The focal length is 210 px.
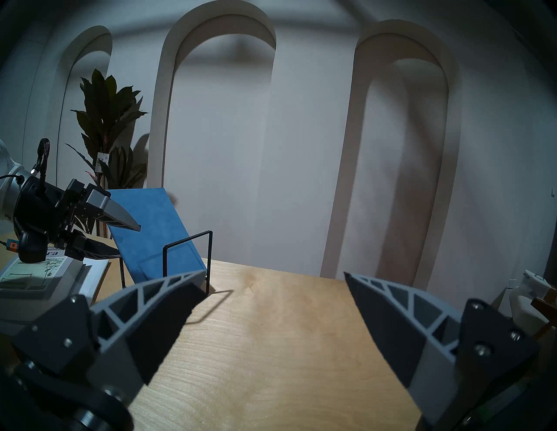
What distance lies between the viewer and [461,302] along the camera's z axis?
136.3 centimetres

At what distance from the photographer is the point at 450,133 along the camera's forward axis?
4.300 feet

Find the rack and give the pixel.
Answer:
(209, 254)

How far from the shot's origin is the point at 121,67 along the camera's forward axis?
1.292 metres

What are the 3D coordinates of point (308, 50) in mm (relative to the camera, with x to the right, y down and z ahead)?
(204, -1026, 1200)

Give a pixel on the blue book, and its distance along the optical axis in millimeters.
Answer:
[156, 229], 376 millimeters

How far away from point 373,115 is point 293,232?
100.2 centimetres

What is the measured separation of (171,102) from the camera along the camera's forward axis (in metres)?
1.508

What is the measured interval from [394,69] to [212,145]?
4.730 ft

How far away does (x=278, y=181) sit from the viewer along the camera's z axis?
1.355 m

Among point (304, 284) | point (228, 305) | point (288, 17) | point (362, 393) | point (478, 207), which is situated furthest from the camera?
point (478, 207)

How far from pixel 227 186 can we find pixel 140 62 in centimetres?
110.2

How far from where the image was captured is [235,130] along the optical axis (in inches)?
58.98

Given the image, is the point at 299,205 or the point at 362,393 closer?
the point at 362,393

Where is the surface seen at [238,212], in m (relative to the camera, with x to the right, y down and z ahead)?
(-0.281, -0.021, 1.596)

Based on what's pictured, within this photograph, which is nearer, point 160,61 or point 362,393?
point 362,393

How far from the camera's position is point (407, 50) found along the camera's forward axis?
4.272 feet

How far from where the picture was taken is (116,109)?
113.3 centimetres

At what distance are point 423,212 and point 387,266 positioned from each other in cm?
49.5
